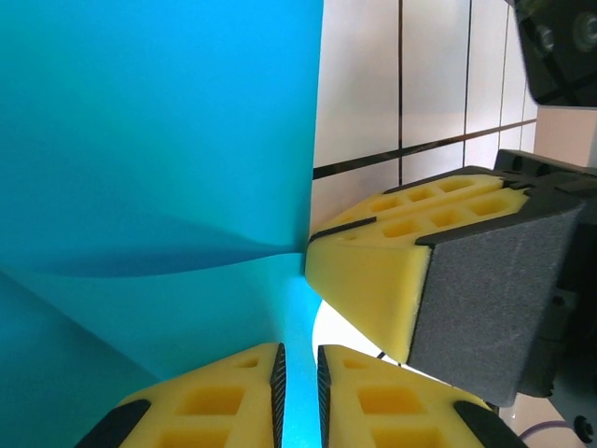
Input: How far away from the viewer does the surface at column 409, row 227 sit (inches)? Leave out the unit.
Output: 4.3
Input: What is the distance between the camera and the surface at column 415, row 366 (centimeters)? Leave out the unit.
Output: 10.1
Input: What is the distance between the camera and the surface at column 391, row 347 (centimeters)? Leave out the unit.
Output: 10.1
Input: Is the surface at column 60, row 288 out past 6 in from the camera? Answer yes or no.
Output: no
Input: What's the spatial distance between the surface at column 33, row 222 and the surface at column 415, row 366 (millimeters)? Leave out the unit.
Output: 96
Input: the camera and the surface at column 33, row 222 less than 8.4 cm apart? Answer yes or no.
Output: yes
